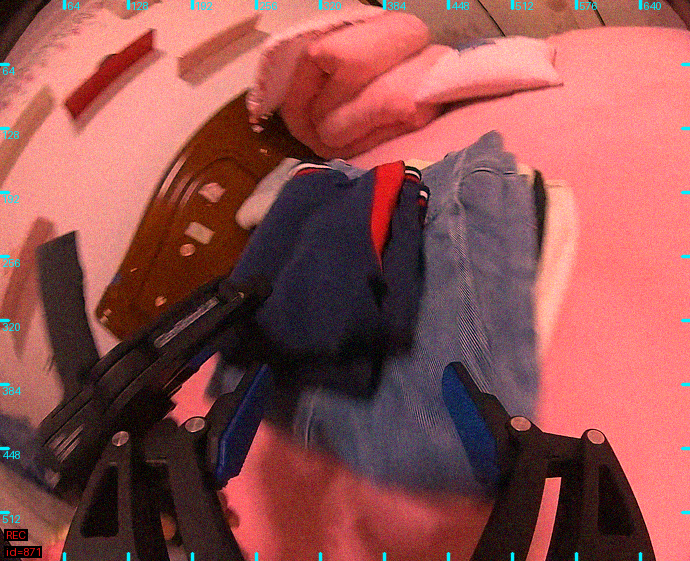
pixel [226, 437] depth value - 64 mm.
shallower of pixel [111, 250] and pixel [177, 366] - Pixel [177, 366].
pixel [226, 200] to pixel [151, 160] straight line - 583 mm.
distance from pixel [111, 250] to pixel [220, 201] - 688 mm.
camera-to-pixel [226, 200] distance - 1038 mm.
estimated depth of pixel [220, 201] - 1027 mm.
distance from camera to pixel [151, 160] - 1092 mm.
